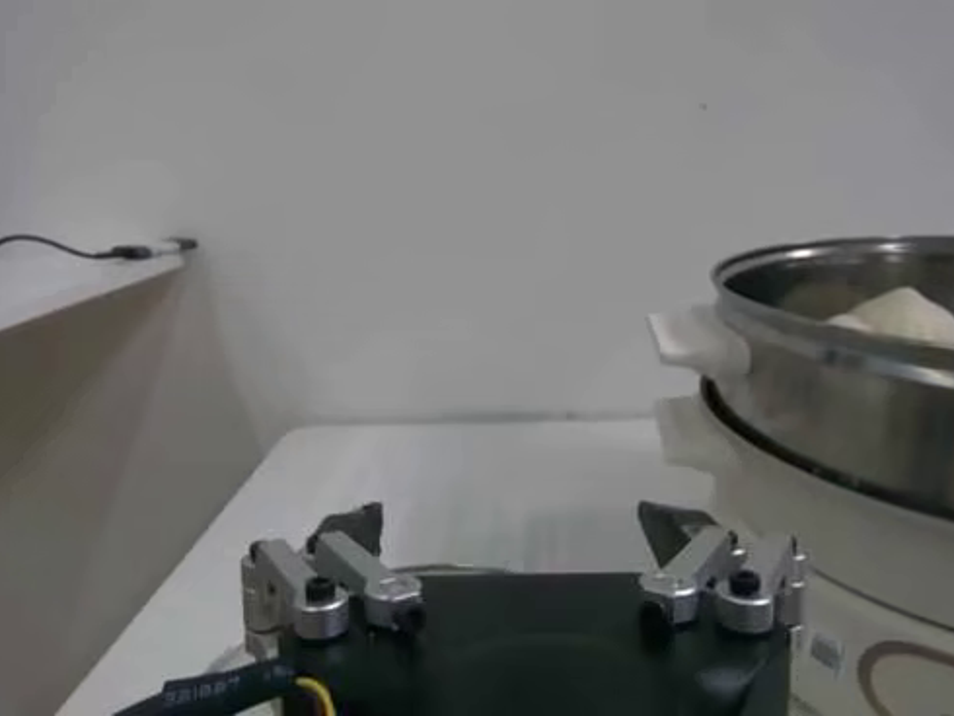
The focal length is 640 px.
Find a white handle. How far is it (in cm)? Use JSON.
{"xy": [699, 347], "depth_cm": 33.8}
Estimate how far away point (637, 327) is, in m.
0.68
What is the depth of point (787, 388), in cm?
30.1
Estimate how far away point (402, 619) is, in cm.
16.0
